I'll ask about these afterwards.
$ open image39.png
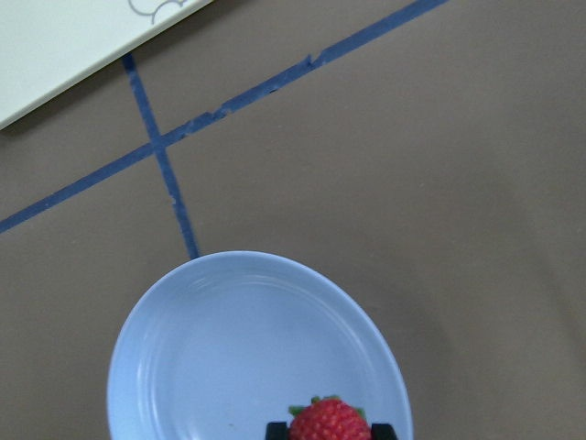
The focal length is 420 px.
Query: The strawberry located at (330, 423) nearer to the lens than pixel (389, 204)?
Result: Yes
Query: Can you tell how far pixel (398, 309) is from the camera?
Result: 26.1 cm
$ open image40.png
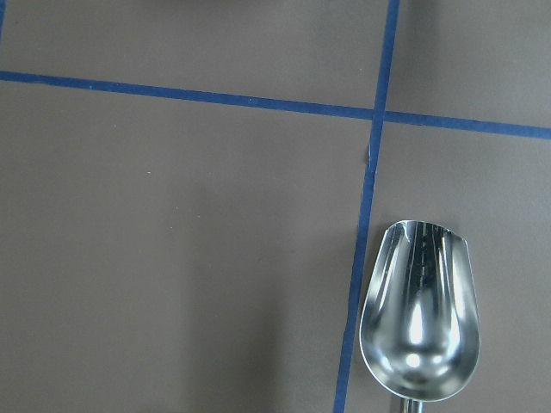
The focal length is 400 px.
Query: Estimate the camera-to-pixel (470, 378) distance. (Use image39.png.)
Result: 24.7 cm
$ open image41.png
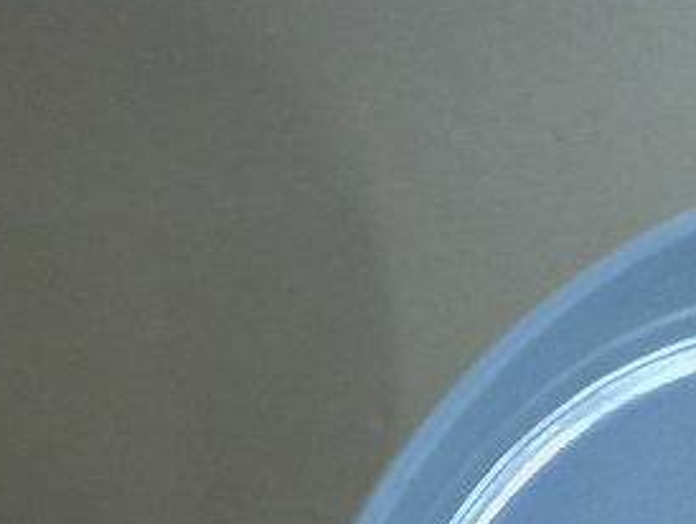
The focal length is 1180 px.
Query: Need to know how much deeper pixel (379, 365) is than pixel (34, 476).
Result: 4.9 cm
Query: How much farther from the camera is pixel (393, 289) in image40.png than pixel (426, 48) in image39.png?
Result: 8.8 cm
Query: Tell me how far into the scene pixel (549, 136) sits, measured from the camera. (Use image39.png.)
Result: 24.2 cm
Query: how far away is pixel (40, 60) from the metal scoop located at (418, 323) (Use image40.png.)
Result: 44.9 cm
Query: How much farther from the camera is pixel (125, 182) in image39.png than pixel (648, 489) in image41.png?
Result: 13.4 cm
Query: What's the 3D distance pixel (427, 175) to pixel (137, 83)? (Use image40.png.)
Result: 29.5 cm
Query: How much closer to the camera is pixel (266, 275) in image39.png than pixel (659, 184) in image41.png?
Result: 7.0 cm
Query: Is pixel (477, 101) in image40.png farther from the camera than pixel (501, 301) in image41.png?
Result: Yes
